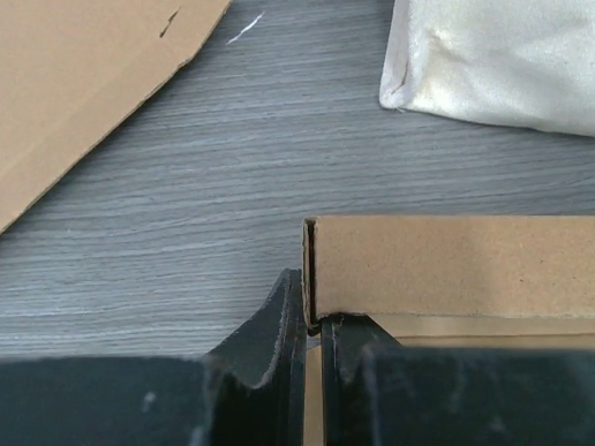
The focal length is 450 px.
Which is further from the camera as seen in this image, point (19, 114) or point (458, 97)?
point (19, 114)

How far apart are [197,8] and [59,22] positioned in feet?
0.258

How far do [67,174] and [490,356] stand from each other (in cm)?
23.3

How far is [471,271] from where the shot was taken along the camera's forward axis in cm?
9.7

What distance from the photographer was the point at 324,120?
0.710 feet

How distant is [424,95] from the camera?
0.203 metres

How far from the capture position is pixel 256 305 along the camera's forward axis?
20.1 cm

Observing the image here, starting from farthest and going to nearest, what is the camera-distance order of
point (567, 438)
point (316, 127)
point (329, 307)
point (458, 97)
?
point (316, 127) > point (458, 97) > point (329, 307) > point (567, 438)

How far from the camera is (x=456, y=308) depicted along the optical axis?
9.4 cm

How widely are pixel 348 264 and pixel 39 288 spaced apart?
0.176 meters

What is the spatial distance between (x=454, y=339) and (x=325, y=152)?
0.329 ft

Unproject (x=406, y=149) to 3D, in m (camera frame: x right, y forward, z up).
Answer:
(0.051, 0.208, 0.034)

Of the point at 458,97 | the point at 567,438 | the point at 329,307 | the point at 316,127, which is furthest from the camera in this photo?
the point at 316,127

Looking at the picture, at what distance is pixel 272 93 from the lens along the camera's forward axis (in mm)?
223

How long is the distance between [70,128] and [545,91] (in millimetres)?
210

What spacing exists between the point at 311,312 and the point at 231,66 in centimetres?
16.6

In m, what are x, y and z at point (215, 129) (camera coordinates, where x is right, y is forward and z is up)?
(-0.040, 0.222, 0.045)

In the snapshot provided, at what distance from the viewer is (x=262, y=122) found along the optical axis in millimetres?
220

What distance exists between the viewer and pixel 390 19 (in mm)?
224

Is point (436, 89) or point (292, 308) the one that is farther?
point (436, 89)

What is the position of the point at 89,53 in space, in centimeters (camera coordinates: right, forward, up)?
(-10.4, 23.2, 8.5)

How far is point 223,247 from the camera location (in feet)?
0.686

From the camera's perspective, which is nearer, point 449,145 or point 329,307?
point 329,307
